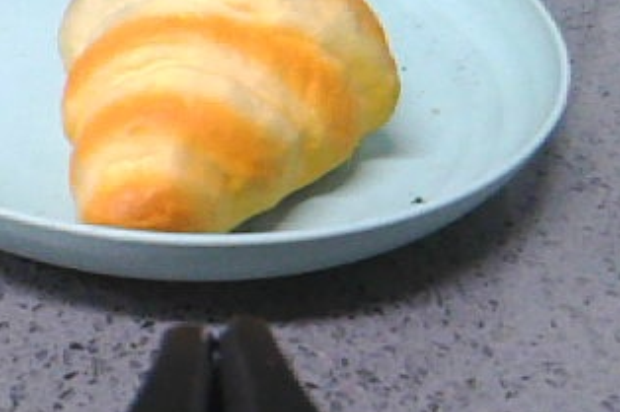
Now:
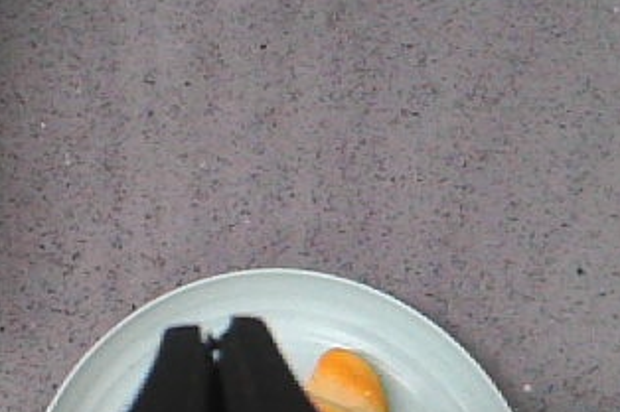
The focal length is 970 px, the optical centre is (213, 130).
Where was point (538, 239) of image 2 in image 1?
out of view
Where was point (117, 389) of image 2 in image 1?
out of view
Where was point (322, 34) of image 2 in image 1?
out of view
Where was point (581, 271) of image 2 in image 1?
out of view
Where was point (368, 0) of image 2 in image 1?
out of view
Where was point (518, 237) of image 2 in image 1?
out of view
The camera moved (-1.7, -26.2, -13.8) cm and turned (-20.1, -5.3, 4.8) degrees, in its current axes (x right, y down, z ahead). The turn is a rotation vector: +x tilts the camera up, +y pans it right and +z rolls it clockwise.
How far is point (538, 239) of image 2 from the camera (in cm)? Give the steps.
In image 1: out of view, so can't triangulate
Depth ≈ 45.7 cm
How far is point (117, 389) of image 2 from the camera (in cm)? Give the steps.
In image 1: out of view, so can't triangulate
Depth ≈ 41.0 cm
